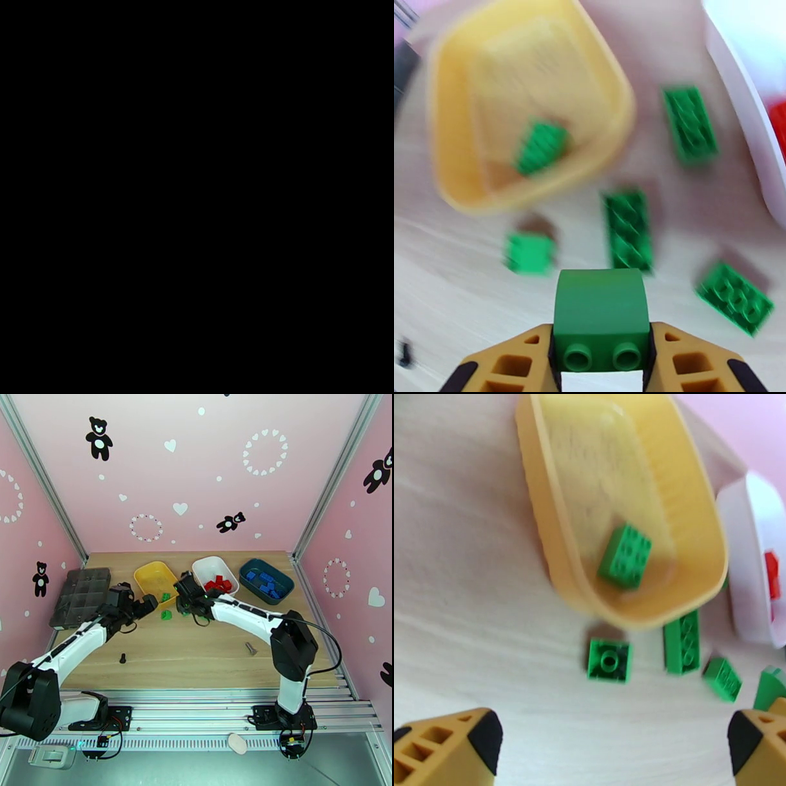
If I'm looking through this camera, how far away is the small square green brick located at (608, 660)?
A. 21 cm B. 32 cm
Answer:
A.
